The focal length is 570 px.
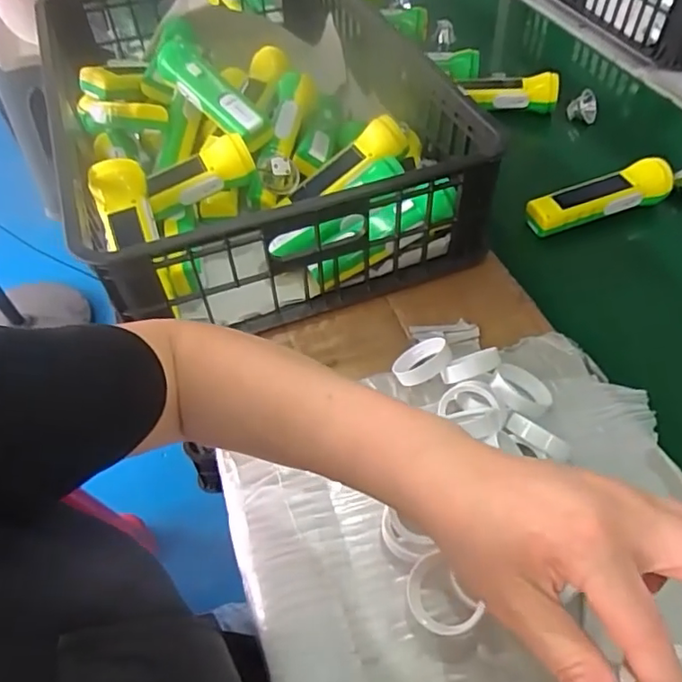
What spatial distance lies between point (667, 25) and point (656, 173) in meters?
0.366

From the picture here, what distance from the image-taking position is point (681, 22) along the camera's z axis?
837 millimetres

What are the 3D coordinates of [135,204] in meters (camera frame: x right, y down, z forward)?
(-0.190, -0.125, 0.529)

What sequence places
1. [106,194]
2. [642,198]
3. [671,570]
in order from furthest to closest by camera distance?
[642,198] → [106,194] → [671,570]

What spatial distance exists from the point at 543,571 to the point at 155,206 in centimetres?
49.3

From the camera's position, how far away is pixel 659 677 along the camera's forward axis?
0.206m

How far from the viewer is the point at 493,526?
0.233m

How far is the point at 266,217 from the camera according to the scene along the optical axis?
46.5 centimetres

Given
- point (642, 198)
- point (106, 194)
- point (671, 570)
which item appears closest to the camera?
point (671, 570)

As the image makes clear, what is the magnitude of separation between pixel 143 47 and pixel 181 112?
31.6 cm

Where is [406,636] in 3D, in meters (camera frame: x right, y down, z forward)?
(0.044, 0.200, 0.376)

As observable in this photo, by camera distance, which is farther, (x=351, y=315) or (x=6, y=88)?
(x=6, y=88)

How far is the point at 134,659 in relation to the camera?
241mm

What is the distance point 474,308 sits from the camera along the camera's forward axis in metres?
0.578

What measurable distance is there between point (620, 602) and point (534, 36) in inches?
47.22

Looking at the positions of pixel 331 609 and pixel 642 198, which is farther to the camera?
pixel 642 198

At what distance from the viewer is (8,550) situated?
0.753 feet

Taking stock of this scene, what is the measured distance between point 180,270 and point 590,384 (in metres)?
0.396

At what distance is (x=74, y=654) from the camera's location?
0.220 meters

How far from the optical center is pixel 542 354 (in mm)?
524

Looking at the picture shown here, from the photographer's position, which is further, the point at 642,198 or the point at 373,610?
the point at 642,198

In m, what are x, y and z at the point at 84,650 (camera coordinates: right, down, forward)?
(-0.102, 0.124, 0.224)
